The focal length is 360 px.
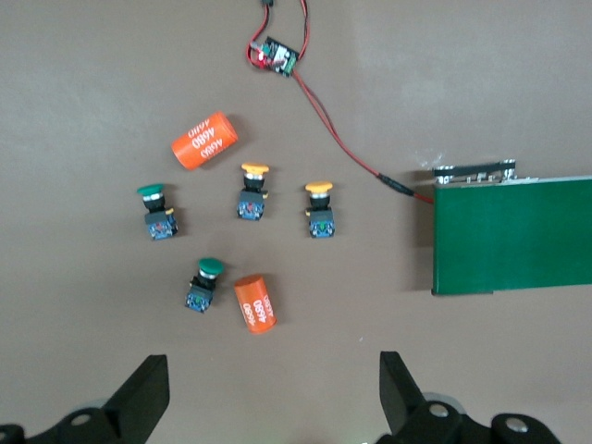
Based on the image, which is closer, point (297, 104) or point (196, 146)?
point (196, 146)

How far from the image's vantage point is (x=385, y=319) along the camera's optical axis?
0.582 metres

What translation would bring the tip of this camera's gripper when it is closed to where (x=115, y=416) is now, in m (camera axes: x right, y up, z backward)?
(-0.048, 0.002, 0.052)

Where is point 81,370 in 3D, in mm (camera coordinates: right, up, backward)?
(-369, -245, -603)

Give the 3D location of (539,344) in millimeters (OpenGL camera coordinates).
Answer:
(401, -197, -591)

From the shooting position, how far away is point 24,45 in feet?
1.609

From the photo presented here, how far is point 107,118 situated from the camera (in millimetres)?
513

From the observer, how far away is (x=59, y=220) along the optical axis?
0.546 m

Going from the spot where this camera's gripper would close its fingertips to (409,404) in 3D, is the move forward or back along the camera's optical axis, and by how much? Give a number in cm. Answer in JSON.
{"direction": "back", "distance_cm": 5.1}

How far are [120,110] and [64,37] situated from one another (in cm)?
11.7

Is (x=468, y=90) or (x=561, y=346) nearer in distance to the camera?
(x=468, y=90)

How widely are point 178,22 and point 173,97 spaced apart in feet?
0.323

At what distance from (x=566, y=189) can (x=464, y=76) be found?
0.203 meters

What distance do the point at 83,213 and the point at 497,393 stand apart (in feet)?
2.432

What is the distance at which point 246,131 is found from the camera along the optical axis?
1.701ft

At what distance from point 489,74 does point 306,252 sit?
365 mm

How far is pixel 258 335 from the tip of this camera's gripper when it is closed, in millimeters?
445

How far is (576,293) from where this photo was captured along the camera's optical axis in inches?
22.50

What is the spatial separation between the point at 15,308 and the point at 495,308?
2.558ft

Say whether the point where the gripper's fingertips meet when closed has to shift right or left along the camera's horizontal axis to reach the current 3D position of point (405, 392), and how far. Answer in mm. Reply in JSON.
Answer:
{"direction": "right", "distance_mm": 45}

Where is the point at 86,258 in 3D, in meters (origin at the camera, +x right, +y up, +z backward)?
(-0.334, -0.051, -0.560)

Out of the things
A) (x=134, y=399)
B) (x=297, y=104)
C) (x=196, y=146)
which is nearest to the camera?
(x=134, y=399)

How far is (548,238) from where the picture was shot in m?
0.477

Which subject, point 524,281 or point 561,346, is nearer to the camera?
point 524,281

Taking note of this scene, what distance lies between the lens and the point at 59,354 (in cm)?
59.6

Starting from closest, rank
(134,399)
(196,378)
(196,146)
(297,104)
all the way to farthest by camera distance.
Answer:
1. (134,399)
2. (196,146)
3. (297,104)
4. (196,378)

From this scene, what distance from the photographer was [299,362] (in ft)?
1.968
